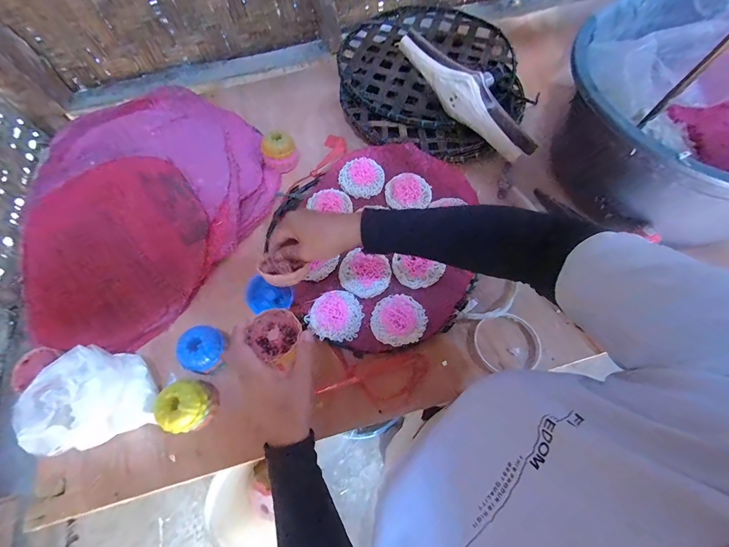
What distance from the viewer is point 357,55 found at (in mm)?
651

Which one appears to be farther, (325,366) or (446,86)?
(446,86)

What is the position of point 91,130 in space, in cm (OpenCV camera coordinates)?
(-55.1, -28.8, 64.4)

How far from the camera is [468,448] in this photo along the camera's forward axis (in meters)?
0.283

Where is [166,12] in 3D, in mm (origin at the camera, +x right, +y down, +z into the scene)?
(-448, -591, 722)

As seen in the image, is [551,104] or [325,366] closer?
[325,366]

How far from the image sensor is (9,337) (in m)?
0.614

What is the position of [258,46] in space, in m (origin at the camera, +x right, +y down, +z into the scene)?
(-0.275, -0.588, 0.826)

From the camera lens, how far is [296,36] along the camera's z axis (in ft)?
2.740

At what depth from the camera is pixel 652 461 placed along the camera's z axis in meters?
0.173

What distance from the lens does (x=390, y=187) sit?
548 mm

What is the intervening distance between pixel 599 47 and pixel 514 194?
217 millimetres

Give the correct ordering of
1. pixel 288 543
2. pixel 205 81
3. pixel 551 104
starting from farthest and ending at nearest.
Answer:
pixel 205 81, pixel 551 104, pixel 288 543

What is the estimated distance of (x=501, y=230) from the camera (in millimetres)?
339

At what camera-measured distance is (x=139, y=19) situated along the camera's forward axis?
72.0cm

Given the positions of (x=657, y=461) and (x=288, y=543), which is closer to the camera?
(x=657, y=461)

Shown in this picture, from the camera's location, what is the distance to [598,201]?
0.491 metres

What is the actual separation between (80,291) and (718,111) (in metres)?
0.980

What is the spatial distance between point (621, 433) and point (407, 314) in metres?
0.275

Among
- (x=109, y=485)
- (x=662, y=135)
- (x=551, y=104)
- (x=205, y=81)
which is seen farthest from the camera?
(x=205, y=81)

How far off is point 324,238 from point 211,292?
0.247 m

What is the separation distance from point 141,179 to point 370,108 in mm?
431

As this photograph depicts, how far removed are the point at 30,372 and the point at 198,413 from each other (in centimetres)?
25.7
